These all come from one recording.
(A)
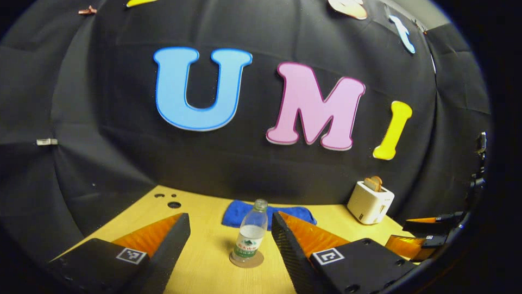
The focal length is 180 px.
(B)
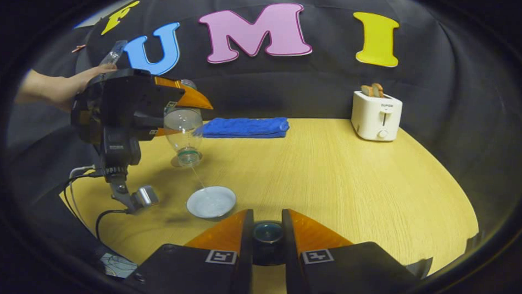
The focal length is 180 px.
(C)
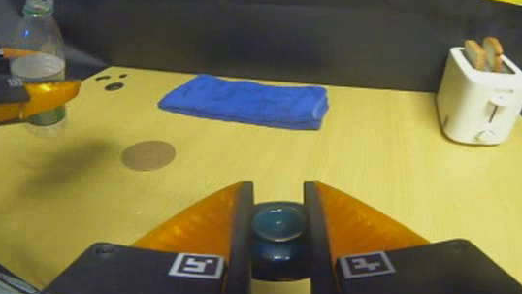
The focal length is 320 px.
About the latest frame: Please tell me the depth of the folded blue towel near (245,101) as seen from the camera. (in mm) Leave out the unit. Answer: 628
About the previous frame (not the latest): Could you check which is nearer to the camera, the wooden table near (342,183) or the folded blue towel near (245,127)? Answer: wooden table
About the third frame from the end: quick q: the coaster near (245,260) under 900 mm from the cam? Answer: yes
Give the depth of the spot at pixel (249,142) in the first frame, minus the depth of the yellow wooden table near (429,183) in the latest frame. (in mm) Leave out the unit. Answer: 194
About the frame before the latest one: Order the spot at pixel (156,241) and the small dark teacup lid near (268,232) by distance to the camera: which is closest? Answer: small dark teacup lid near (268,232)
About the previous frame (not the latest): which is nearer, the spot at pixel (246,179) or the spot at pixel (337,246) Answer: spot at pixel (337,246)
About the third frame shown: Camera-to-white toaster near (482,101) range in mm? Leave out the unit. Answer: 402
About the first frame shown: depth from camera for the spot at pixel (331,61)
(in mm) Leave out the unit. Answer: 548
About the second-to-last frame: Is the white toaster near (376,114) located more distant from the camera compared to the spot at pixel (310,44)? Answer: no
